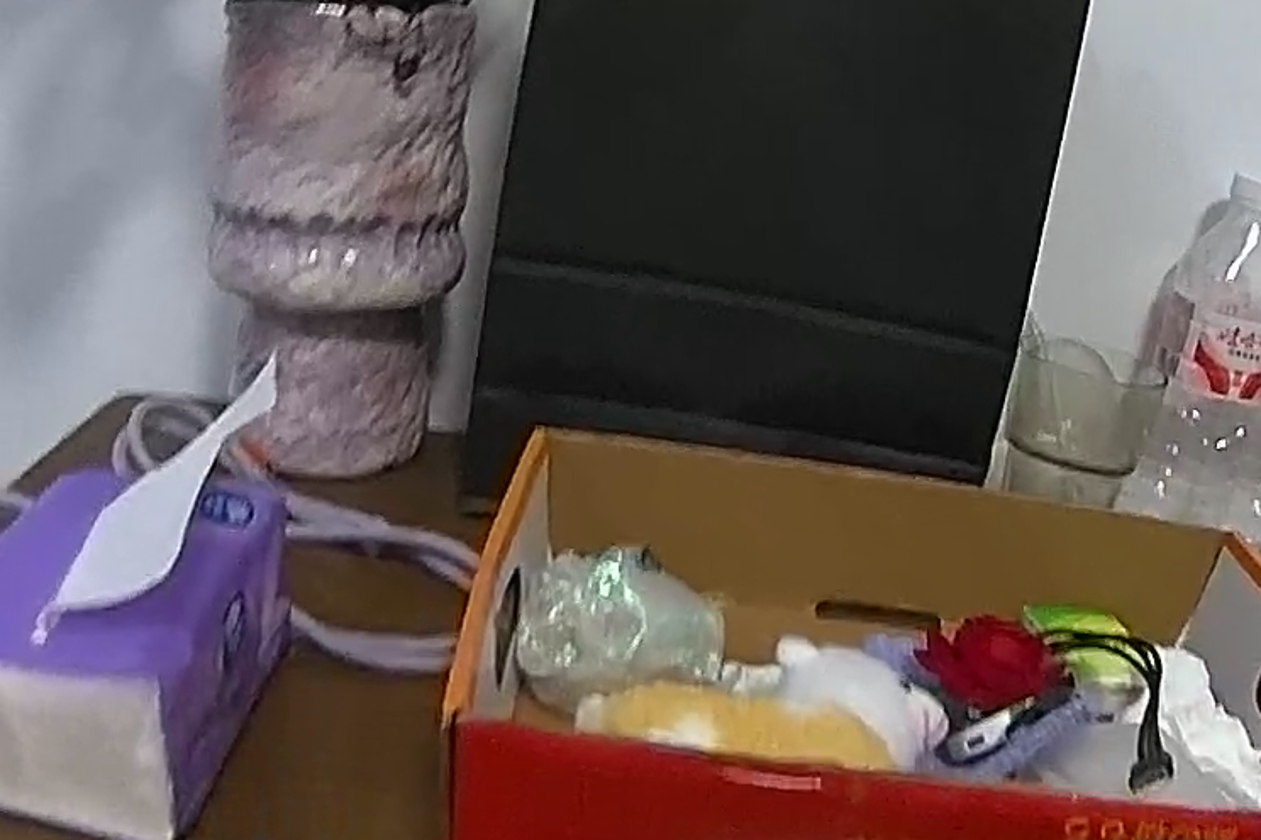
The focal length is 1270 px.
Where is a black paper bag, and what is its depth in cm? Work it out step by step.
Pixel: (785, 139)
Opposite edges: (507, 166), (1034, 260)
Apparent size = sqrt((1034 - 507)^2 + (260 - 166)^2) = 535 px
Real size: about 25.2 cm
Depth = focal length * real size / apparent size = 1270 * 25.2 / 535 = 59.8 cm
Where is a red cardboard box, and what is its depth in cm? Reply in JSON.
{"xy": [568, 827], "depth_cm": 36.3}
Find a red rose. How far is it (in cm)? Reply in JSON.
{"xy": [992, 666], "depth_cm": 48.1}
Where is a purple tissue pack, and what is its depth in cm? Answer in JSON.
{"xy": [97, 727], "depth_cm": 34.9}
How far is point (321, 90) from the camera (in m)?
0.538
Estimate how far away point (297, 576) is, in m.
0.546
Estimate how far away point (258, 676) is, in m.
0.448
